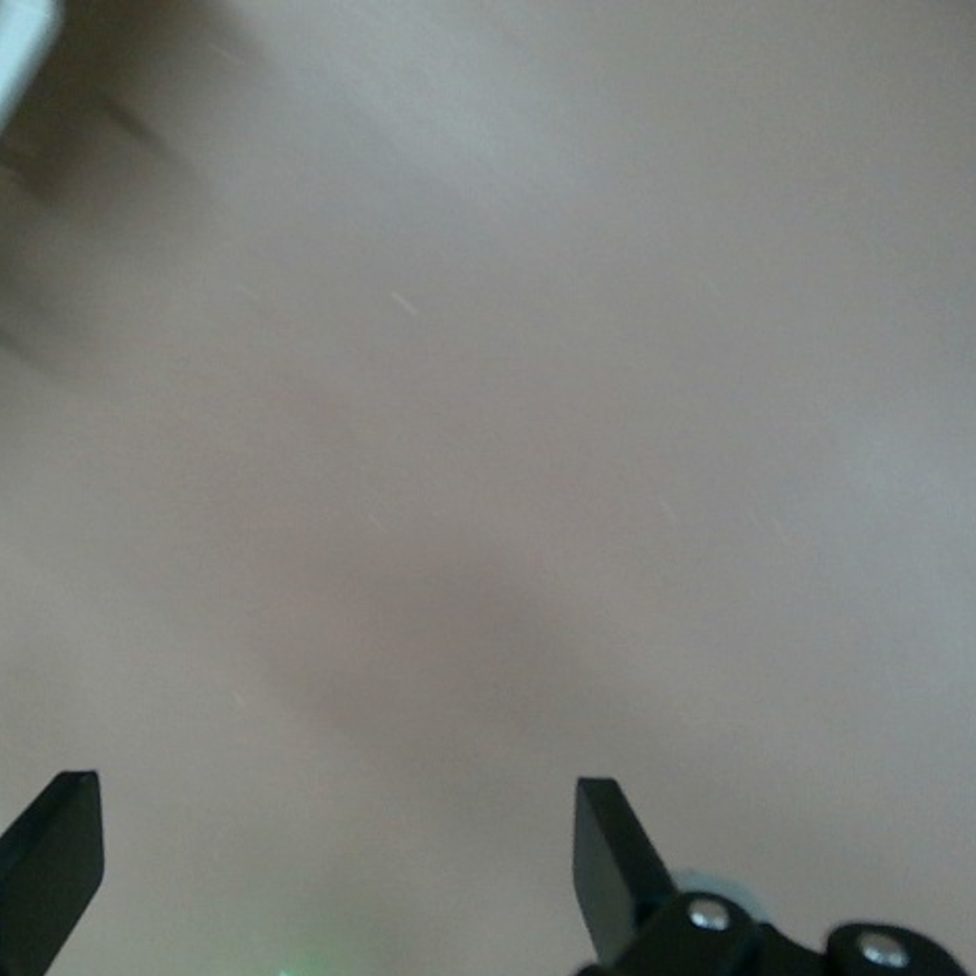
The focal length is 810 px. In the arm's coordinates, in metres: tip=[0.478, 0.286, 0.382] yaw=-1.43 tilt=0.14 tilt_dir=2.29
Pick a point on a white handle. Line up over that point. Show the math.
White handle: pixel (11, 42)
Where the gripper would land: (445, 480)
Error right in the image ≈ -0.194 m
Error up in the image ≈ 0.234 m
Image right, in the arm's axes = (cos(yaw), sin(yaw)) = (cos(-1.43), sin(-1.43)) = (0.140, -0.990)
Image up, in the arm's axes = (-sin(yaw), cos(yaw)) = (0.990, 0.140)
Move = error right × image right + error up × image up = -0.194 × (0.140, -0.990) + 0.234 × (0.990, 0.140) = (0.205, 0.225) m
Goal = tip + move = (0.478, 0.286) + (0.205, 0.225) = (0.683, 0.511) m
Length of the move = √(0.205² + 0.225²) = 0.304 m
Already lined up (within 0.02 m)? 0.304 ≥ 0.02, so no
